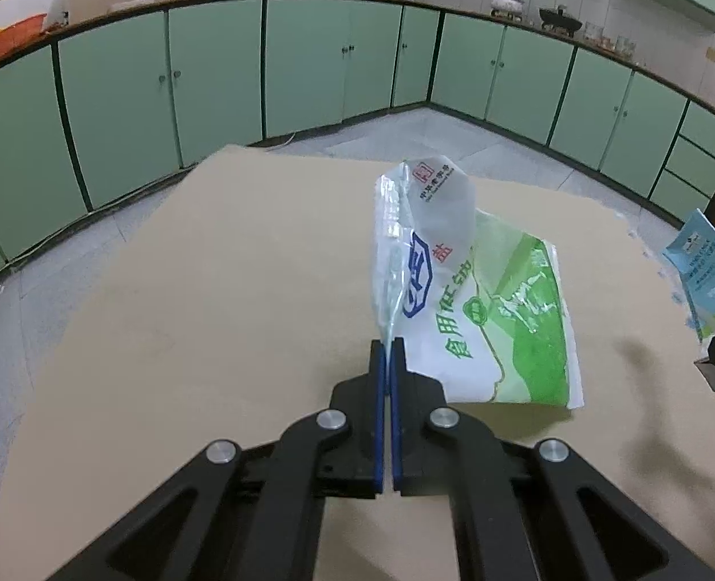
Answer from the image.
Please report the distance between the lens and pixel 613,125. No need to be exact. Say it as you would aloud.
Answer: One hundred forty-five centimetres.
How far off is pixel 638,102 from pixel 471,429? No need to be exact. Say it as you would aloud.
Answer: Two hundred nineteen centimetres.
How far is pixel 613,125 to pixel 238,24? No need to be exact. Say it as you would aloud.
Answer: Two hundred centimetres.
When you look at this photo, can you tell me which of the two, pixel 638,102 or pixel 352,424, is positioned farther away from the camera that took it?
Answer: Pixel 638,102.
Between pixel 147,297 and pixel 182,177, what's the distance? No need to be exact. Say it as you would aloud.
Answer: One hundred thirty-four centimetres.
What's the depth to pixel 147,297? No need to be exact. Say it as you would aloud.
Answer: Twenty-four centimetres.
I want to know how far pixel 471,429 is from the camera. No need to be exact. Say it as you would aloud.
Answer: Eight centimetres.
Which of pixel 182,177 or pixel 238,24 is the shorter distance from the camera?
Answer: Pixel 238,24.
